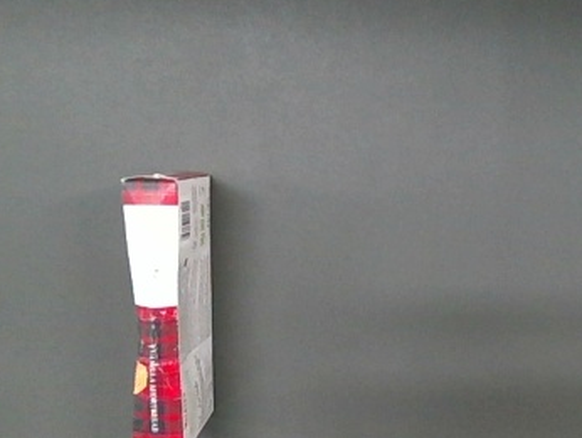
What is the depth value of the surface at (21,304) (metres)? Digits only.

0.564

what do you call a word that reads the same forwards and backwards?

a palindrome

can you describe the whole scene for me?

a single slim box sits against a plain dark grey surface, left of center. one side is red plaid with a blank white patch, and the other side is pale grey with a barcode. the rest of the view is empty.

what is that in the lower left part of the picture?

it's a narrow cardboard package, cut off by the bottom edge of the photo.

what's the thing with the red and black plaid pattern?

a cardboard box

